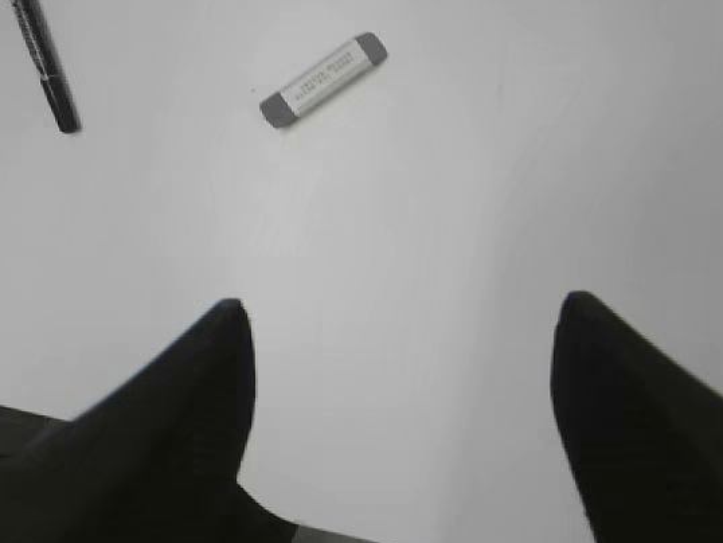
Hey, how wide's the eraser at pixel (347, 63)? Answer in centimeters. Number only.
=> 1.6
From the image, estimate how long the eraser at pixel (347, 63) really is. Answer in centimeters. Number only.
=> 6.5
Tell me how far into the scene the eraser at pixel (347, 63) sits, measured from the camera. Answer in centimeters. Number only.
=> 31.0
